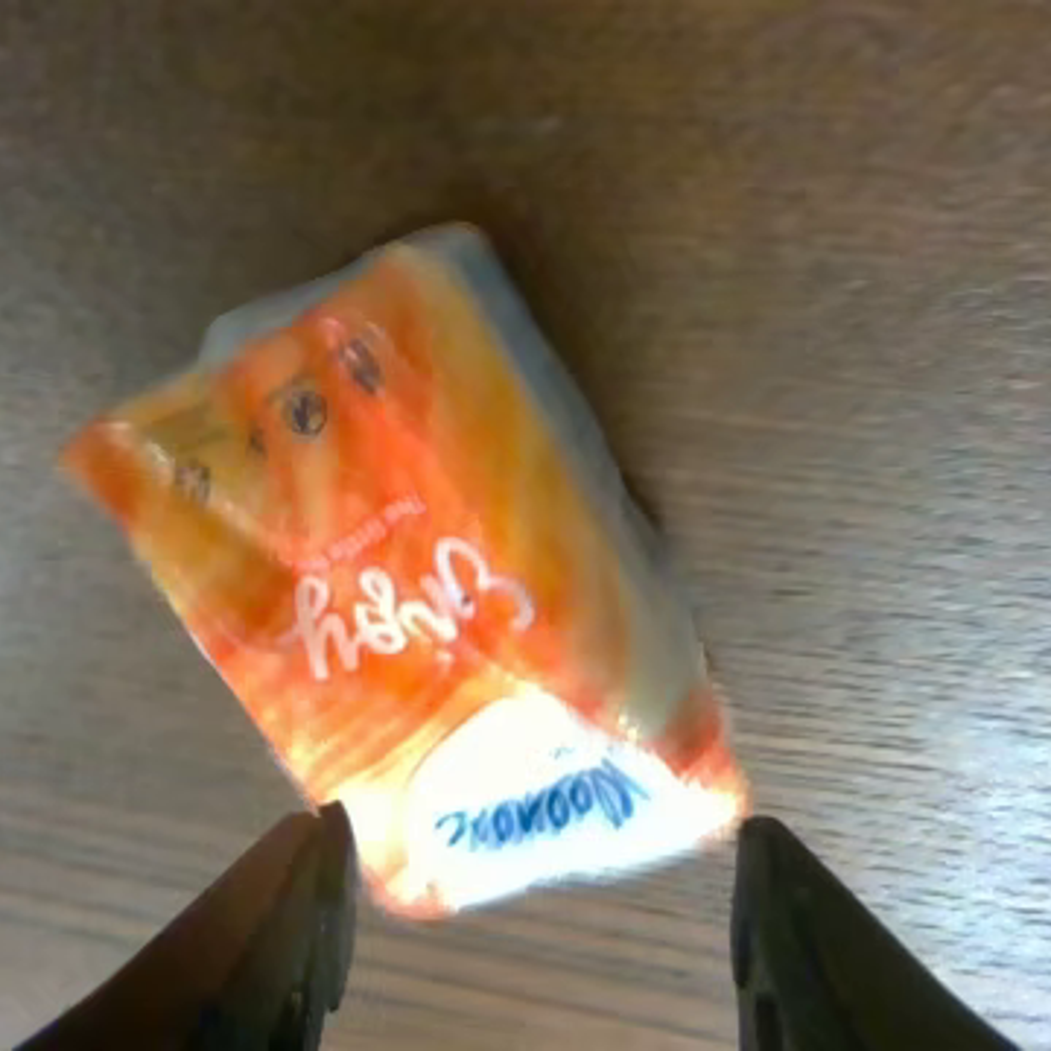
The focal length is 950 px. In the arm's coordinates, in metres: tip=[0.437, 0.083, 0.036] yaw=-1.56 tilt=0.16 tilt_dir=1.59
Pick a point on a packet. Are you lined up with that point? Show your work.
Packet: pixel (360, 483)
Going straight down, the gripper lands at: (568, 636)
Offset right in the image ≈ -0.021 m
Offset up in the image ≈ 0.032 m
Image right, in the arm's axes = (cos(yaw), sin(yaw)) = (cos(-1.56), sin(-1.56)) = (0.011, -1.000)
Image up, in the arm's axes = (-sin(yaw), cos(yaw)) = (1.000, 0.011)
Move = offset right × image right + offset up × image up = -0.021 × (0.011, -1.000) + 0.032 × (1.000, 0.011) = (0.032, 0.021) m
Goal = tip + move = (0.437, 0.083) + (0.032, 0.021) = (0.469, 0.104) m
Distance to move = √(0.032² + 0.021²) = 0.038 m
Lined up (within 0.02 m)? 0.038 ≥ 0.02, so no
